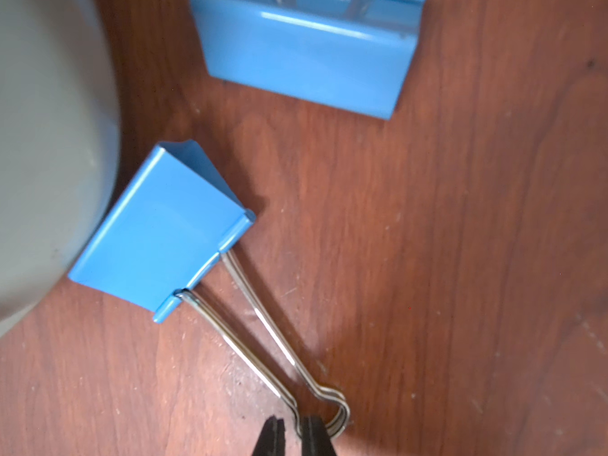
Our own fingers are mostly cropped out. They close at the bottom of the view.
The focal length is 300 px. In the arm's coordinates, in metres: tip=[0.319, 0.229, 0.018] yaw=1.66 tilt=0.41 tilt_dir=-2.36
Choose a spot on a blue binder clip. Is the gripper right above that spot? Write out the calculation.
Blue binder clip: at (326, 50)
Where the gripper would land: (305, 419)
Offset right in the picture ≈ 0.009 m
Offset up in the picture ≈ 0.098 m
Picture right, in the arm's axes = (cos(yaw), sin(yaw)) = (cos(1.66), sin(1.66)) = (-0.089, 0.996)
Picture up, in the arm's axes = (-sin(yaw), cos(yaw)) = (-0.996, -0.089)
Move = offset right · picture right + offset up · picture up = 0.009 · (-0.089, 0.996) + 0.098 · (-0.996, -0.089) = (-0.098, 0.000) m
New position = tip + move = (0.319, 0.229) + (-0.098, 0.000) = (0.221, 0.229) m
Distance to move = √((-0.098)² + 0.000²) = 0.098 m
Lined up (within 0.02 m)? 0.098 ≥ 0.02, so no
